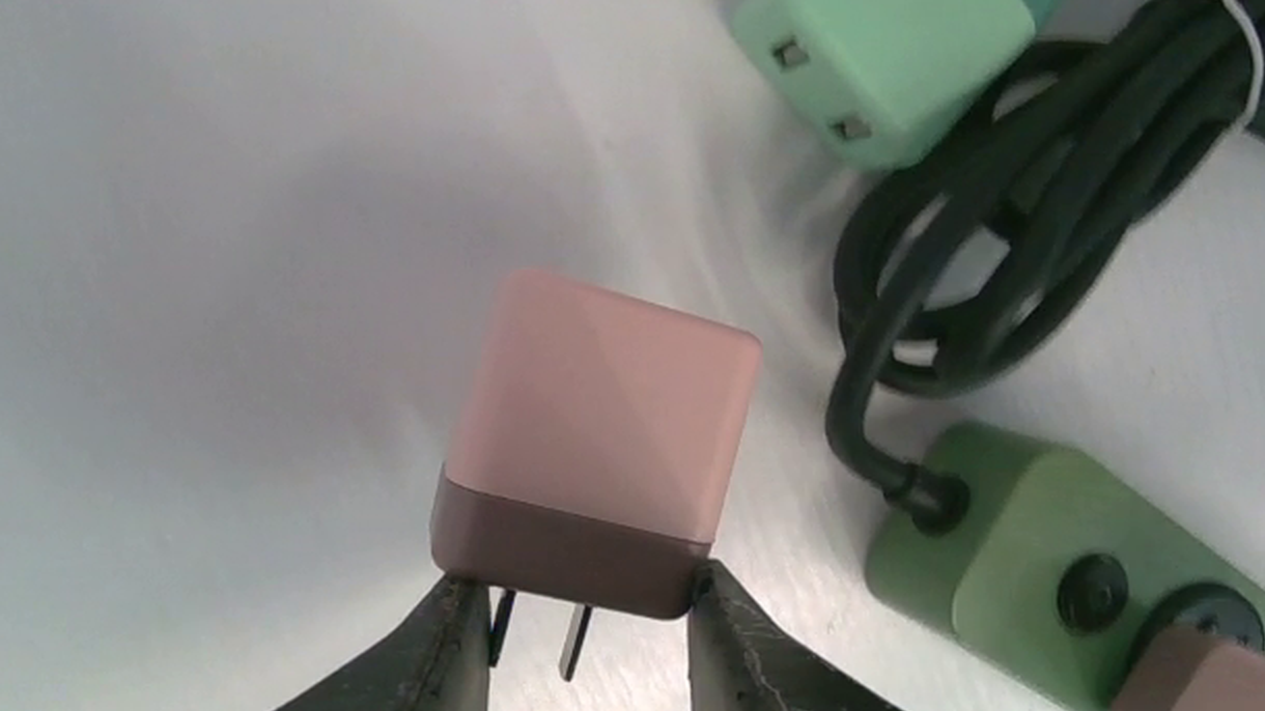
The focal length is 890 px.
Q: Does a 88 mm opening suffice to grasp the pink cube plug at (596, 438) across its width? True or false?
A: true
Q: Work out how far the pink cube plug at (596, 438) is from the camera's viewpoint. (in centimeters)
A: 12 cm
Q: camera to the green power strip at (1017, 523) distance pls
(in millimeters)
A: 172 mm
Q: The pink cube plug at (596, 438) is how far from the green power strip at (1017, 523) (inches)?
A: 4 in
